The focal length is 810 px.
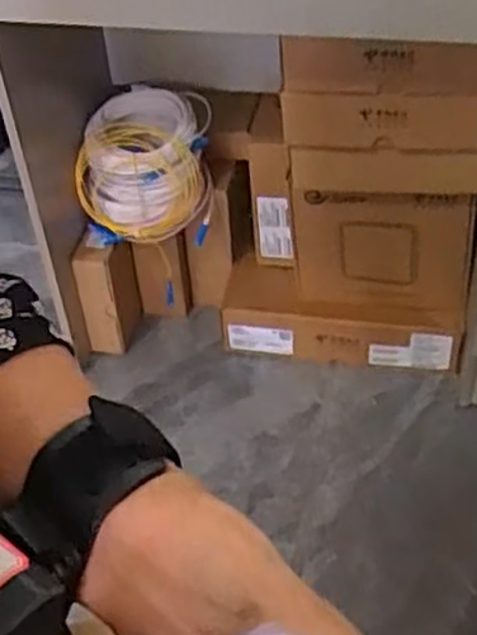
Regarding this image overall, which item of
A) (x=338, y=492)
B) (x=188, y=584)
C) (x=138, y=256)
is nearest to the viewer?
(x=188, y=584)

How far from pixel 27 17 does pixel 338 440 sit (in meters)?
0.69

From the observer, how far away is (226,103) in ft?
4.15

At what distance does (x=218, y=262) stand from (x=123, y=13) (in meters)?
0.49

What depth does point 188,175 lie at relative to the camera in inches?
45.41

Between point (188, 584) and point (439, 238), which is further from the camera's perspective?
point (439, 238)

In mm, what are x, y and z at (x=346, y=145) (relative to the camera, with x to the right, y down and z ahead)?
(137, -218, 1005)

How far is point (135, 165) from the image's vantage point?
113.7cm

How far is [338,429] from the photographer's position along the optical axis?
1.18 metres

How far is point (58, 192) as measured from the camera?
3.895ft

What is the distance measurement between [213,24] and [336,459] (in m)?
0.61

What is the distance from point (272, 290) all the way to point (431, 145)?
15.19 inches

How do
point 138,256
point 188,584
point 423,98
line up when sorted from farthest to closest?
point 138,256 > point 423,98 > point 188,584

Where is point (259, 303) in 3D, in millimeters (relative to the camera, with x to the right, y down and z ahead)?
(33, -23, 1264)

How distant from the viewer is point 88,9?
86.7 centimetres

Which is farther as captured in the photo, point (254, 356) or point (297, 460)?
point (254, 356)

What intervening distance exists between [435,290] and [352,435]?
24.3 cm

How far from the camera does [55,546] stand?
28.0cm

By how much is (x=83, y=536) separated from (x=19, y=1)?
0.73 m

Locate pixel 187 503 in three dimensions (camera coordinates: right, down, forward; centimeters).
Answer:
(-1.7, 6.1, 27.7)

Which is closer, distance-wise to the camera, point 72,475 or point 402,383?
point 72,475

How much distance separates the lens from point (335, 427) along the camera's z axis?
1183 millimetres

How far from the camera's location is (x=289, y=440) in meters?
1.18
